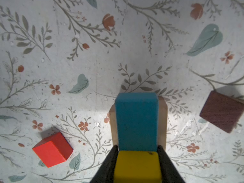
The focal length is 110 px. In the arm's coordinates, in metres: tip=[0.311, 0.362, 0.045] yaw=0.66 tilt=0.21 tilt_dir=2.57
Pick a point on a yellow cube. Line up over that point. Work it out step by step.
Yellow cube: pixel (137, 169)
Where the gripper would land: (138, 127)
Gap right in the image ≈ 0.002 m
Gap up in the image ≈ 0.010 m (as if seen from straight overhead; perspective puts the point's pixel below the landing spot)
Image right, in the arm's axes = (cos(yaw), sin(yaw)) = (cos(0.66), sin(0.66)) = (0.790, 0.613)
Image up, in the arm's axes = (-sin(yaw), cos(yaw)) = (-0.613, 0.790)
Move = gap right × image right + gap up × image up = 0.002 × (0.790, 0.613) + 0.010 × (-0.613, 0.790) = (-0.005, 0.009) m
New position = tip + move = (0.311, 0.362) + (-0.005, 0.009) = (0.306, 0.371) m
Distance to move = √((-0.005)² + 0.009²) = 0.010 m
Already lined up (within 0.02 m)? 0.010 < 0.02, so yes
